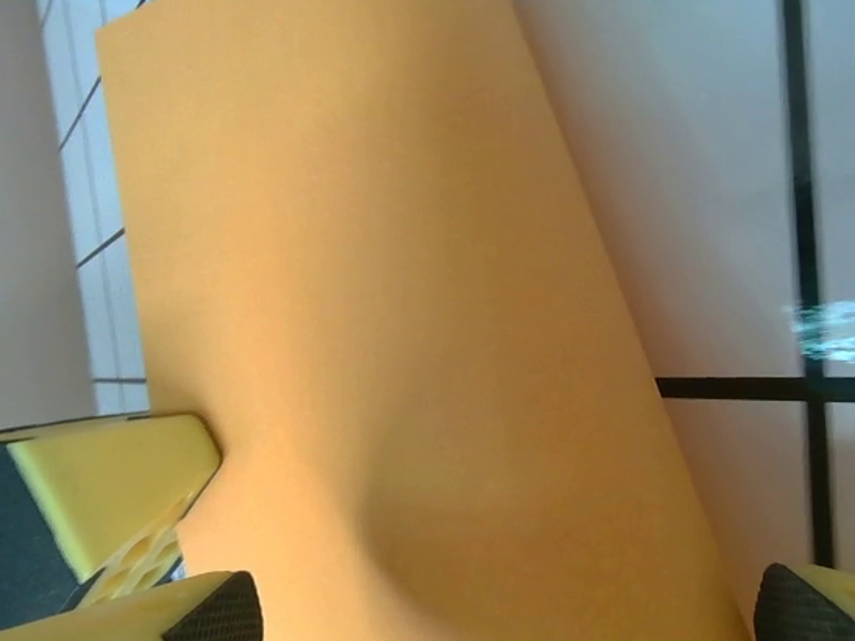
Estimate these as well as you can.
### Forward distance along the gripper's pointing direction, fingertips to the orange sheet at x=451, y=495? (in inches) Reply in plain English.
The remaining forward travel before the fingers are even with the orange sheet is 1.2 inches.

### Should you shift left or right to be lined up with the orange sheet? Reply in plain English.
Measured against the claw, the orange sheet lies left.

